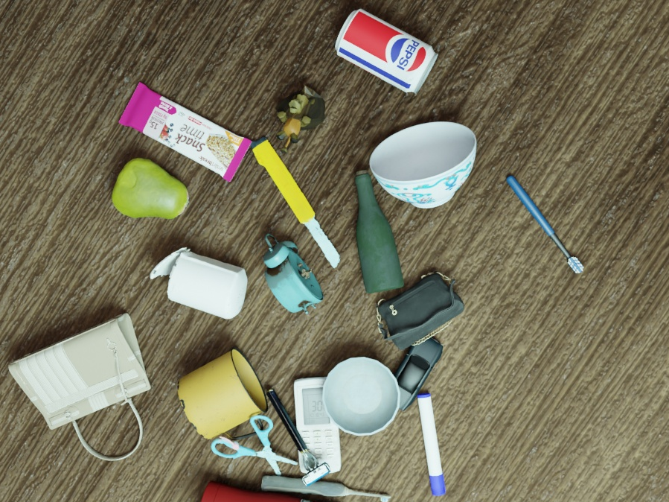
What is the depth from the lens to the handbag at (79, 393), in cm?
101.4
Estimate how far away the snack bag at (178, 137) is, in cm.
101.9
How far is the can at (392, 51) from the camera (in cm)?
96.6
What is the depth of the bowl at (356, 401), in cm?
95.2
